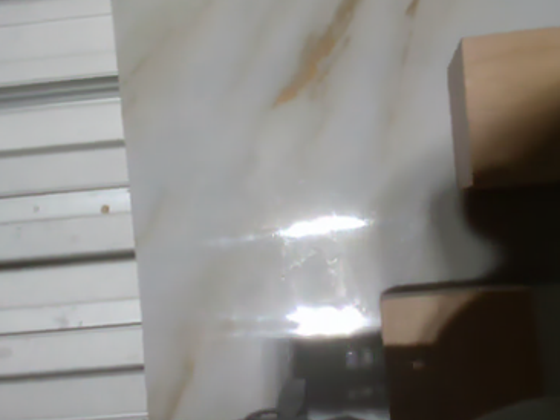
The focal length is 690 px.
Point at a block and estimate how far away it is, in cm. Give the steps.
Position in the image: (537, 83)
Opposite edges: (533, 31), (545, 182)
Size in the image = √((545 − 533)² + (182 − 31)²) = 151 px
Real size ≈ 4.8 cm
Depth = focal length × real size ÷ size in the image = 690 × 4.8 ÷ 151 = 21.9 cm
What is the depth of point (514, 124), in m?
0.22
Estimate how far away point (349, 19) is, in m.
0.27
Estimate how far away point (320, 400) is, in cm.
27.4
